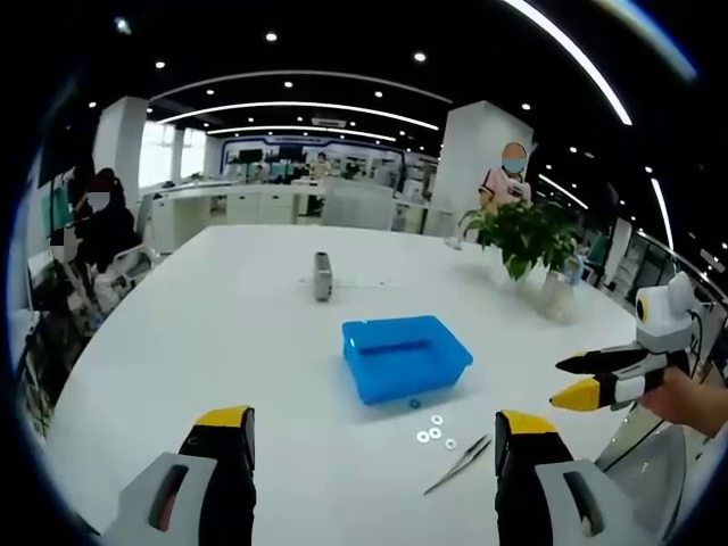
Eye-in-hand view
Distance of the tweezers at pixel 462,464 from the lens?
about 22.6 cm
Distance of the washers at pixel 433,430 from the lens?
about 27.1 cm
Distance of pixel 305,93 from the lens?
about 290.7 cm
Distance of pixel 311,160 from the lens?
about 443.7 cm
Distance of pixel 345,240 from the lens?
about 91.3 cm
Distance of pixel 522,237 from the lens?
about 58.6 cm
